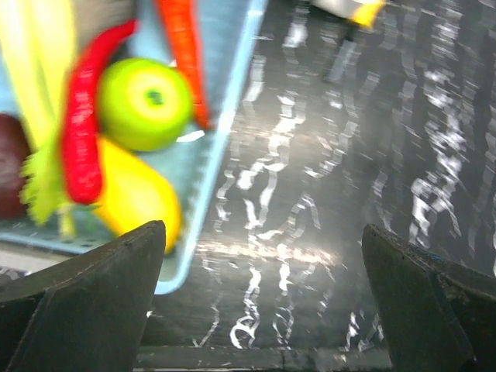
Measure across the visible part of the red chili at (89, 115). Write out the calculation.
True size ≈ 13.9 cm
Opposite edges: (72, 200), (108, 29)
Size in the image = sqrt((108 - 72)^2 + (200 - 29)^2) = 175 px
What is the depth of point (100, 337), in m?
0.092
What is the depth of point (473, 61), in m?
0.410
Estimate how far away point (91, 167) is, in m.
0.246
